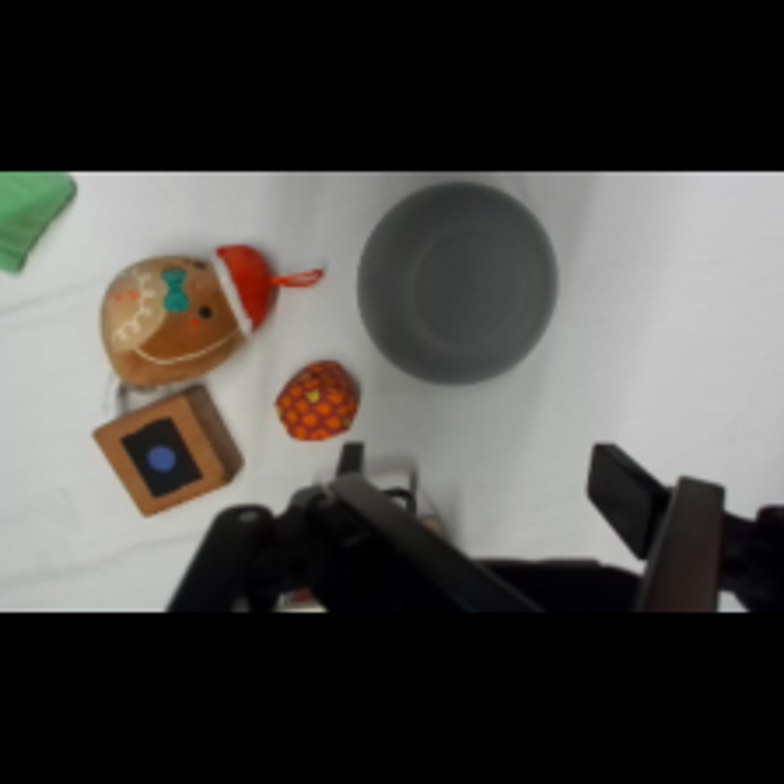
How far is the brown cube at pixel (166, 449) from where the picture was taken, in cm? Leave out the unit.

36.2

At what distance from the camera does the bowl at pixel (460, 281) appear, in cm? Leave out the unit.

32.0

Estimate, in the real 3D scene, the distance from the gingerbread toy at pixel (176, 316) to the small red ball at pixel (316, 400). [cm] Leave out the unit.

11.8

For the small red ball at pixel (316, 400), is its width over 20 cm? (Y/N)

N

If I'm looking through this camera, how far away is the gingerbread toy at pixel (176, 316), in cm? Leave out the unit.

29.9

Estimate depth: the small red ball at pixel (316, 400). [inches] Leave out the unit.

13.6

